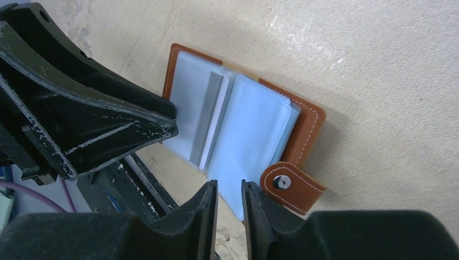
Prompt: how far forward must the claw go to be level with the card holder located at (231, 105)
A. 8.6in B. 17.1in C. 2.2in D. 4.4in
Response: C

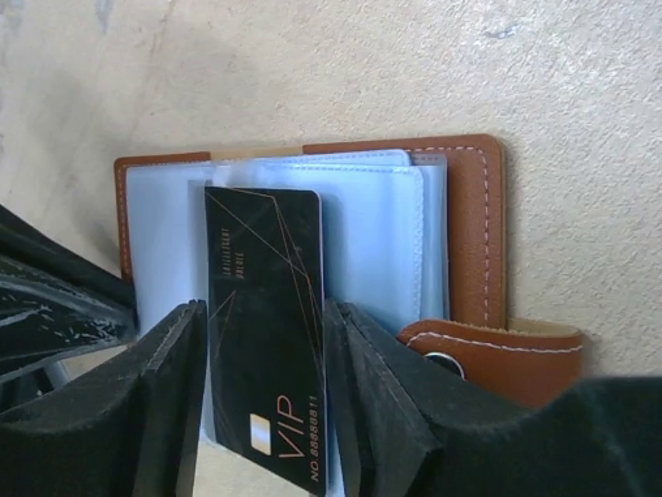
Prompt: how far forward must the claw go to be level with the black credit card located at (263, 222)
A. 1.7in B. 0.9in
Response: B

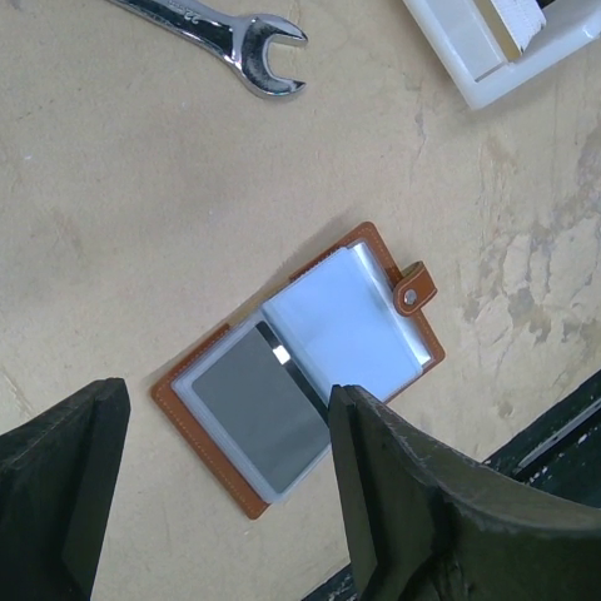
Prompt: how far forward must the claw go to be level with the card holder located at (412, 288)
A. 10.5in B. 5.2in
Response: B

